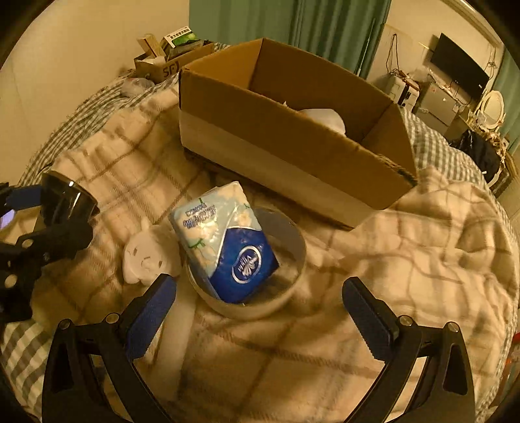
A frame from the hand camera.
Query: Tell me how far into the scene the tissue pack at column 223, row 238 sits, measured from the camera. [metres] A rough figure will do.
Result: The depth is 0.12 m.
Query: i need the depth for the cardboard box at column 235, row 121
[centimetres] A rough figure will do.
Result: Approximately 14 cm.
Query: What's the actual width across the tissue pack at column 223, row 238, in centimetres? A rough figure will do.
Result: I'd put it at 5 cm.
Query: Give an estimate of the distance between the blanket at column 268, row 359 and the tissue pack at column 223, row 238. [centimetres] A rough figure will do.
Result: Straight line: 8 cm.
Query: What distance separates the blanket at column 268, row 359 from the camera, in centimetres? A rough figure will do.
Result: Maybe 10 cm.
